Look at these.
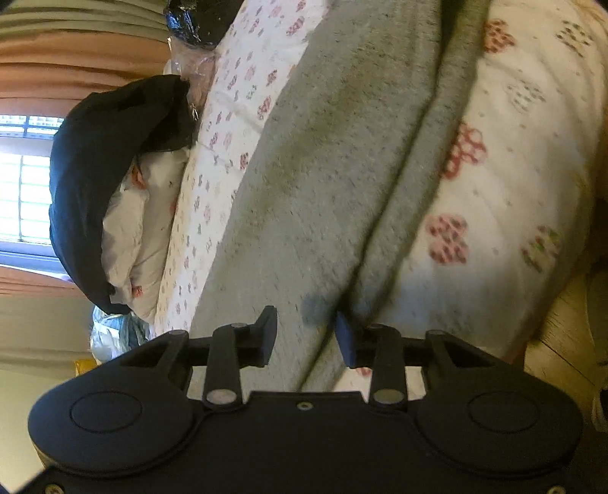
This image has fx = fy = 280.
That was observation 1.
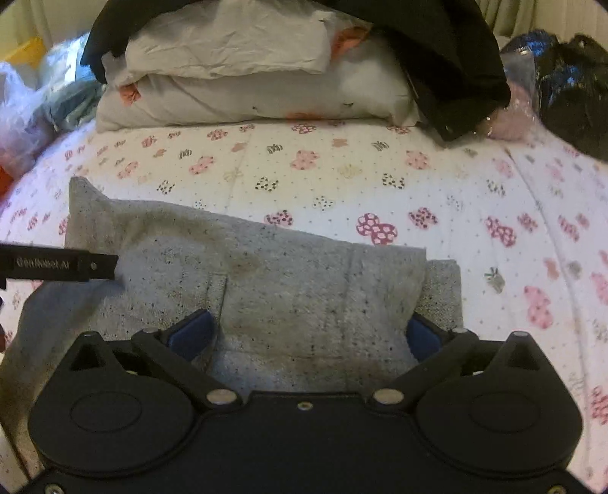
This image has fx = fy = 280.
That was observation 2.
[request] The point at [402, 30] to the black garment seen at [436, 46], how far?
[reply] 1.8 in
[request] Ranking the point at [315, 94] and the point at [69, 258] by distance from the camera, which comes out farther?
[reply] the point at [315, 94]
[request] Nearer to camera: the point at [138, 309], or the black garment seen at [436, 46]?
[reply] the point at [138, 309]
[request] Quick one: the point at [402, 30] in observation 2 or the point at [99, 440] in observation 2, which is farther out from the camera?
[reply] the point at [402, 30] in observation 2
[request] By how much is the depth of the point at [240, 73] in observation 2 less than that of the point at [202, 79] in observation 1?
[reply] 9.9 in
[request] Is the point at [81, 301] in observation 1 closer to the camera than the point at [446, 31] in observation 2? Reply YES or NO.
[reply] NO
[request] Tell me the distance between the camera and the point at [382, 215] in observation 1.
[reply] 5.8 in
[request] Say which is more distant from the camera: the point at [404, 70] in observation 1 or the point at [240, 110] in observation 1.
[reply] the point at [240, 110] in observation 1
